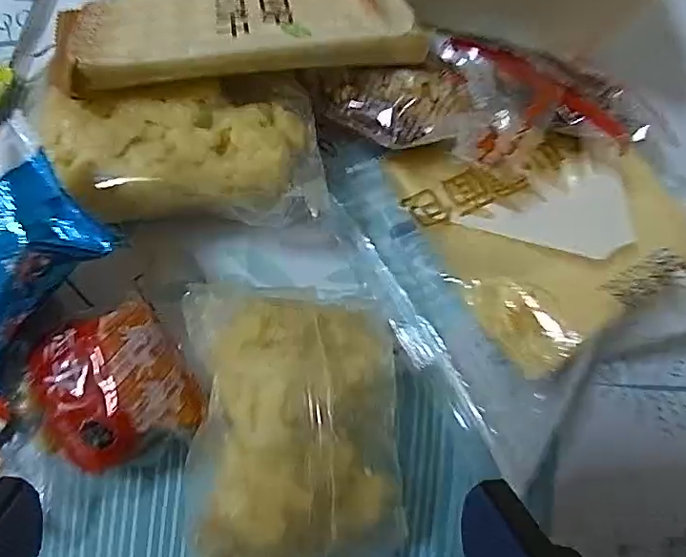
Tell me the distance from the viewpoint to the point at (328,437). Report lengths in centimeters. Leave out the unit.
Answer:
14.9
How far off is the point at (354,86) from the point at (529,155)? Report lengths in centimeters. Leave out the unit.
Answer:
6.5
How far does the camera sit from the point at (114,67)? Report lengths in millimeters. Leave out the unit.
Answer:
167
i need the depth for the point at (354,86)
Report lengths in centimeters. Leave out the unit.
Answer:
19.5
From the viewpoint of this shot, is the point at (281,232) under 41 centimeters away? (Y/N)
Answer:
Y
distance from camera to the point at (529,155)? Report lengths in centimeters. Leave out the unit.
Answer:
19.8
